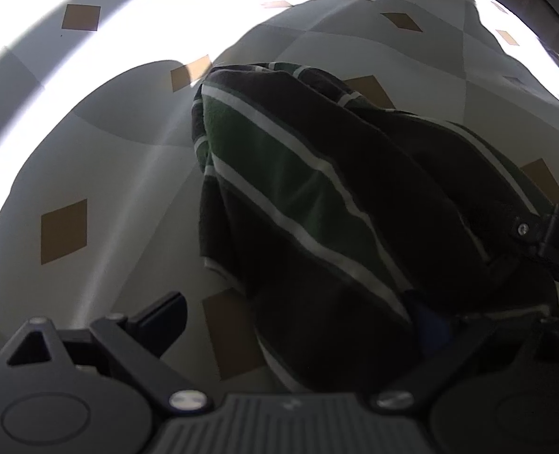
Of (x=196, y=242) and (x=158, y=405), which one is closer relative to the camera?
(x=158, y=405)

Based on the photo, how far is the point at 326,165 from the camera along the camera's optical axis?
0.499ft

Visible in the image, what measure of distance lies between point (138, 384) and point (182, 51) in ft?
1.14

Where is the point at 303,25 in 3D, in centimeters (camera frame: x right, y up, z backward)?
(2.4, 21.3, -32.7)

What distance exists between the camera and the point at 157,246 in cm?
20.1

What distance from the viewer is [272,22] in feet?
1.10

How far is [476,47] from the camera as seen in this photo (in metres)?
0.36

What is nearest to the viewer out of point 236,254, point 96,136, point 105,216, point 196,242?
point 236,254

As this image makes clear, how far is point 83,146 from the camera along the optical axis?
0.26m

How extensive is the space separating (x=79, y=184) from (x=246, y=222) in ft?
0.55

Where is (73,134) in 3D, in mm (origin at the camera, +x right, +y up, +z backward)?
(-184, 80, -266)

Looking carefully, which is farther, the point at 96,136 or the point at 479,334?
the point at 96,136

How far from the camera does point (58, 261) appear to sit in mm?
215

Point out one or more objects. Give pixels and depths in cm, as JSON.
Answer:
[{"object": "tabletop", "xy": [86, 117], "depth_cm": 27.6}, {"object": "garment", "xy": [330, 211], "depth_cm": 14.7}]

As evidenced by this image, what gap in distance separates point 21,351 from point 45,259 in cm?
17.3

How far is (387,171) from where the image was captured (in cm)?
14.8

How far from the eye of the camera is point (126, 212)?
8.96 inches

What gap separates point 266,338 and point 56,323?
14.9 cm
